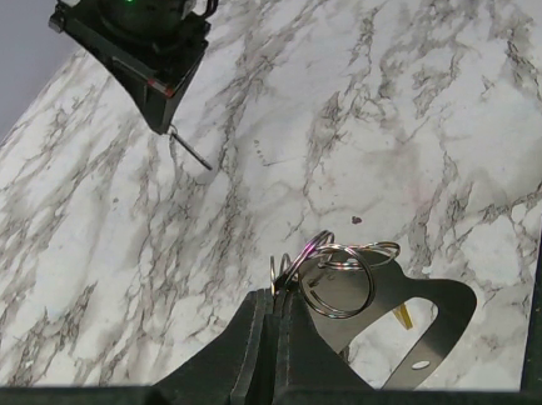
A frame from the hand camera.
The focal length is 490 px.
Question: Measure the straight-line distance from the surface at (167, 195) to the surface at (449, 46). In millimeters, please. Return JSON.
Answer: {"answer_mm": 324}

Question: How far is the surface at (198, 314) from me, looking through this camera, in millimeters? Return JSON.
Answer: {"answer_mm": 406}

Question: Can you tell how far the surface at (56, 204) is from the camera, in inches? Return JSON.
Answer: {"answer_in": 23}

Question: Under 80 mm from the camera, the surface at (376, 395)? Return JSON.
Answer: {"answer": true}

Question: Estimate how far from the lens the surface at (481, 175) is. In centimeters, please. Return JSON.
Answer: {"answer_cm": 39}

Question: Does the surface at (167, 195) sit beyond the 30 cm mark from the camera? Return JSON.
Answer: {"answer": true}

